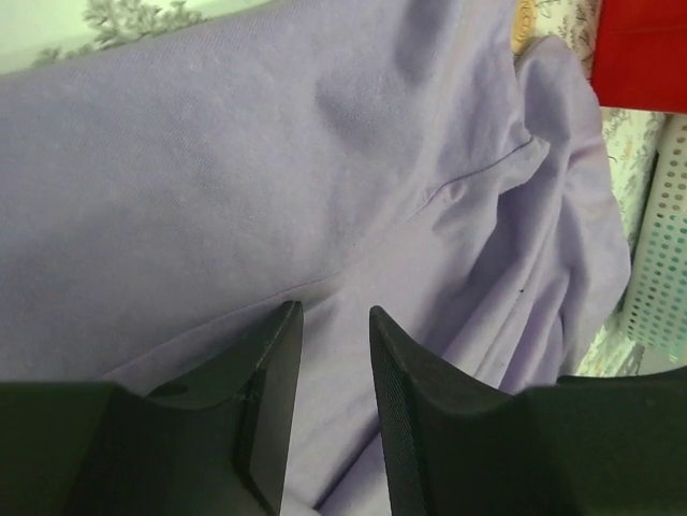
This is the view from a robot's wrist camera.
Q: For this frame, decide whether the end effector is aligned with the lilac cloth located at [345, 156] to within 2.3 cm.
A: No
Q: Left/right offset of the flowered cover located at [44, 32] with respect to the end effector? Give it in centimeters. No need to be exact.
A: Left by 6 cm
Q: how far do I still have to push forward to be even with the lilac cloth located at [345, 156]
Give it in centimeters. No need to be exact.
A: Around 4 cm
